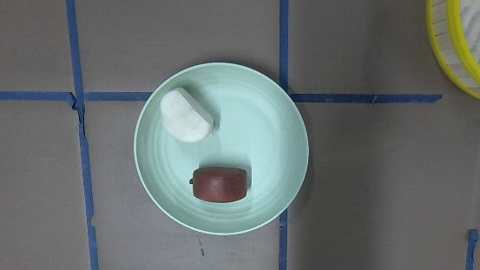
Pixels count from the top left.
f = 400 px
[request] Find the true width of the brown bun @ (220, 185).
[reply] 0.041 metres.
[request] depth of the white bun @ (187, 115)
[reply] 0.454 metres.
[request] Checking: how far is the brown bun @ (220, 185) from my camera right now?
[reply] 0.459 metres.
